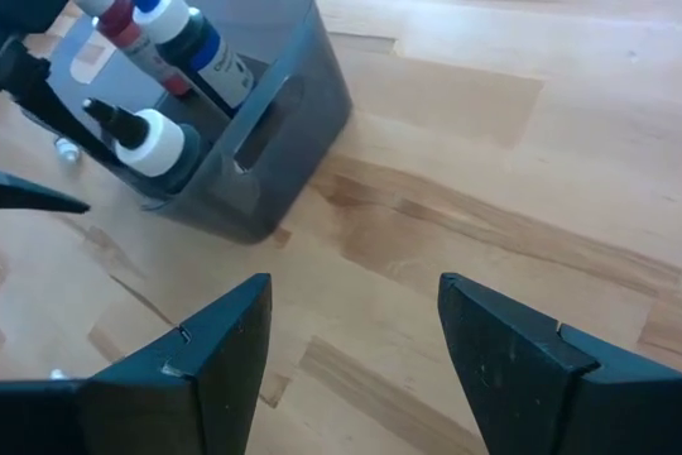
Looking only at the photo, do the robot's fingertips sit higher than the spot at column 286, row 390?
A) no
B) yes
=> B
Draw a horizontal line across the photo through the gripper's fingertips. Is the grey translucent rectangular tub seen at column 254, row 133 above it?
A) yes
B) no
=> A
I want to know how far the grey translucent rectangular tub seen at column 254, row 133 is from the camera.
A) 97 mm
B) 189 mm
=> B
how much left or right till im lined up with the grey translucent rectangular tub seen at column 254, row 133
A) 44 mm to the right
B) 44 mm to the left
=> B
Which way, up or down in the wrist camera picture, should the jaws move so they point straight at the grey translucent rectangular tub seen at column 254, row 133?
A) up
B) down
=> A
